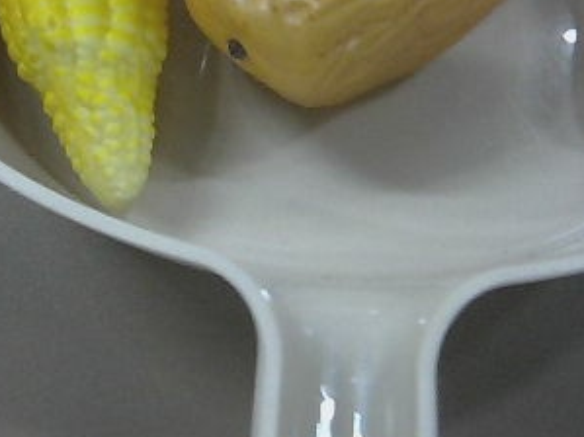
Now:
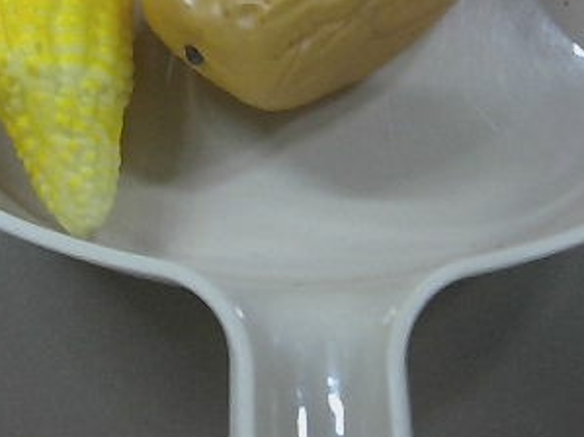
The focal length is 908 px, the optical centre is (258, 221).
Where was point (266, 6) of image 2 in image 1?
moved
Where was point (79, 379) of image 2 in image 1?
[106, 336]
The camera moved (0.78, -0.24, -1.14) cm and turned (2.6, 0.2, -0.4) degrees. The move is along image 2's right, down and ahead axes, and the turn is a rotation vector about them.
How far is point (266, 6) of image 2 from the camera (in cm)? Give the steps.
In image 1: it moved, so can't triangulate
Depth ~ 20.4 cm
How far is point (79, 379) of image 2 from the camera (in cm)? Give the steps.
In image 1: (106, 336)
Lens distortion: small
With the camera's turn undone = (106, 336) rotated by (-2.6, -0.2, 0.4) degrees = (101, 377)
Parallax in x = 101 - 79 = 22 px
Pixels from centre = 101 - 258 = -157 px
Depth = (focal length * move right - pixels from centre * move ahead) / parallax = (908 * 0.78 - (-157) * (-1.14)) / 22 = (708.24 - 178.98) / 22 = 529.26 / 22 = 24.1 cm
